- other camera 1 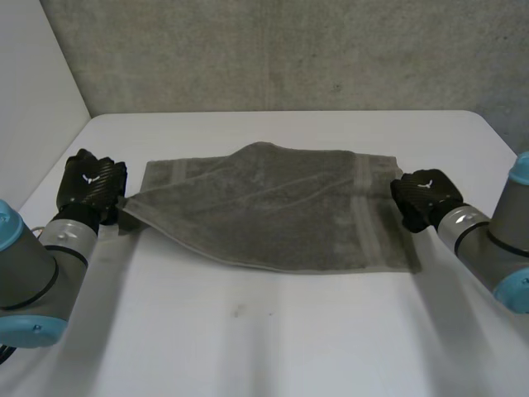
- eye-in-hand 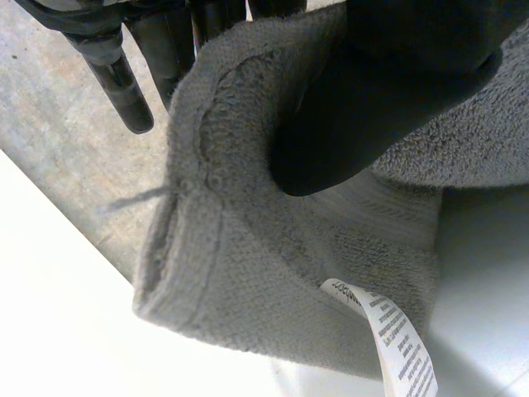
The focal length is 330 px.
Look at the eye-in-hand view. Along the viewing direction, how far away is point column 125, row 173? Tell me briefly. Approximately 61.4 cm.
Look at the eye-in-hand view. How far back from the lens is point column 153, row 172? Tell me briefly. It's 62.3 cm away.
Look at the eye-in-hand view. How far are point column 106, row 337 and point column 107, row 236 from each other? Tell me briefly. Somewhere around 18.4 cm.
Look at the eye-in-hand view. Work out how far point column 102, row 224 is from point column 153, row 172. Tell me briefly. My estimate is 14.2 cm.
